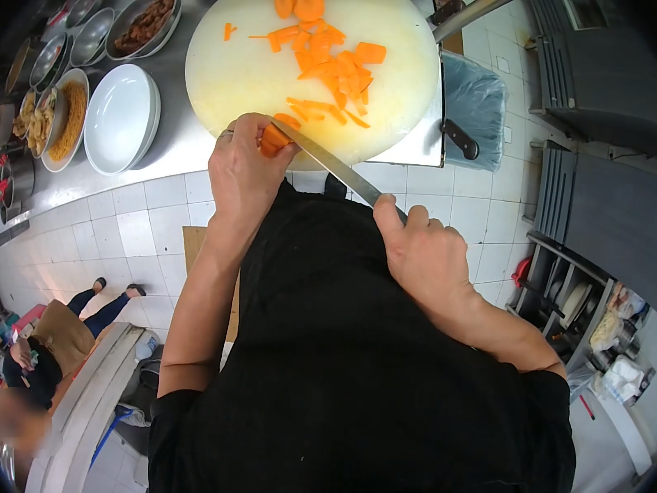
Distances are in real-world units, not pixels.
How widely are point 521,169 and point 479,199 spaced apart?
428 mm

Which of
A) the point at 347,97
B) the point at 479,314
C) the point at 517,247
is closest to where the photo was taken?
the point at 479,314

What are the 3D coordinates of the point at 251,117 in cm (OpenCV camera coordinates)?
(-8.3, -14.1, 23.8)

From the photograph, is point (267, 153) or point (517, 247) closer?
point (267, 153)

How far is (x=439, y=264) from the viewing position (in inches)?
9.16

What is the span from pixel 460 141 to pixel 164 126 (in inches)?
20.61

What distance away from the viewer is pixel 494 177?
123.9 cm

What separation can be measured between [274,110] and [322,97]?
6.6 cm

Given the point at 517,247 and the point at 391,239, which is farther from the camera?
the point at 517,247

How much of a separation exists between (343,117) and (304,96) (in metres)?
0.06

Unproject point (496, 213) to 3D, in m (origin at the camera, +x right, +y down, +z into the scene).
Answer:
(1.032, -0.215, 1.299)

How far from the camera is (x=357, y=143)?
321mm

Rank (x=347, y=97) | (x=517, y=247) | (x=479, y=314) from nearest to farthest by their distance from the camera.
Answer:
(x=479, y=314) < (x=347, y=97) < (x=517, y=247)

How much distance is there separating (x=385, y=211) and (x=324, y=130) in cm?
14.5

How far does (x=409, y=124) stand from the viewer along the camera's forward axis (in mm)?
311

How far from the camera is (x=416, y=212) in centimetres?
27.4

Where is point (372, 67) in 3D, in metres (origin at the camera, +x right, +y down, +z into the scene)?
(0.060, -0.244, 0.278)

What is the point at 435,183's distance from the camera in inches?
48.94

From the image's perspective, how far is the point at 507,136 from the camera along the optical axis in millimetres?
1141

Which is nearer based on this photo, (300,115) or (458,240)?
(458,240)

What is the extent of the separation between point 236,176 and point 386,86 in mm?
231

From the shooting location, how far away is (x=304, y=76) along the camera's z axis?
0.930 feet

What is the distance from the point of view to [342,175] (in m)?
0.29
